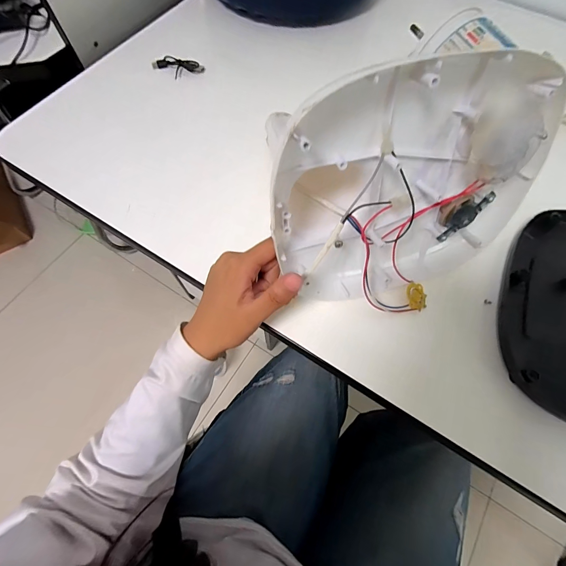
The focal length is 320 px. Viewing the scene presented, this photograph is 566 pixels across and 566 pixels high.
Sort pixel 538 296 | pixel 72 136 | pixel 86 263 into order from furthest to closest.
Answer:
pixel 86 263, pixel 72 136, pixel 538 296

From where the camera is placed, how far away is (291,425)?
0.47m

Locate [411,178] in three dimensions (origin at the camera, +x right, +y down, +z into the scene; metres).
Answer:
(0.108, -0.088, 0.265)

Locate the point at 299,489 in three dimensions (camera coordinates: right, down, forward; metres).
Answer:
(0.023, 0.281, 0.430)

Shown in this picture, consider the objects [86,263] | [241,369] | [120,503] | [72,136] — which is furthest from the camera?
[86,263]

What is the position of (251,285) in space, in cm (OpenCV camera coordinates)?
(-2.6, 0.2, 26.8)

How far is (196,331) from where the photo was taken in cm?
27.4

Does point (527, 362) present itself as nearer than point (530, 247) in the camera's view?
Yes

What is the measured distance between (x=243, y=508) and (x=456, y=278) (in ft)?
1.23

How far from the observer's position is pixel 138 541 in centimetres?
29.3

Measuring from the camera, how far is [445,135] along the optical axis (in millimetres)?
249

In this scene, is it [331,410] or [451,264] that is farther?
[331,410]

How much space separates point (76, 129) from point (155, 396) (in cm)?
45.8

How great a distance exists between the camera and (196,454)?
468 millimetres

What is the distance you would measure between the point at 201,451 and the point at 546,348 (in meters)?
0.45

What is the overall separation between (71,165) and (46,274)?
0.77 metres

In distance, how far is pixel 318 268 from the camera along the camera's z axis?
304mm

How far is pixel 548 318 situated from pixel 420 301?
4.99 inches

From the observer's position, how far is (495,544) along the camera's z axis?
825 mm

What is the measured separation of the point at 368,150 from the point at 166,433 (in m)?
0.29

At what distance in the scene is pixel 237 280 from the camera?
25.6 cm

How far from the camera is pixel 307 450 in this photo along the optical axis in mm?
458

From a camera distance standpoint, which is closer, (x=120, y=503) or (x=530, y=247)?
(x=120, y=503)
